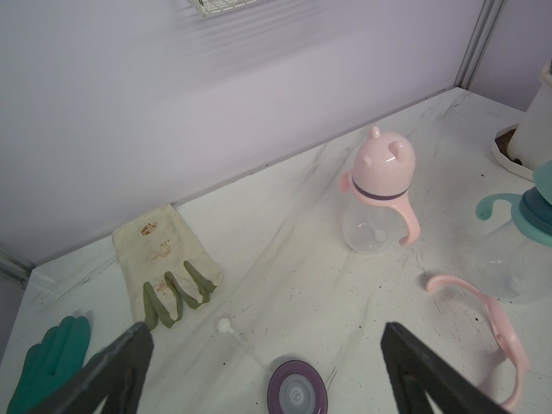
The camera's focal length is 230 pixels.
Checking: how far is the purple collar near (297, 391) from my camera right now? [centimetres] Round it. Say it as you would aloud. twenty-six centimetres
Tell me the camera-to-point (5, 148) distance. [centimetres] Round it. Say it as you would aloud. thirty-six centimetres
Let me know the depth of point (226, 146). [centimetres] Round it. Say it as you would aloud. fifty-one centimetres
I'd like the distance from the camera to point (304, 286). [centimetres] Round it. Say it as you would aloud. thirty-six centimetres
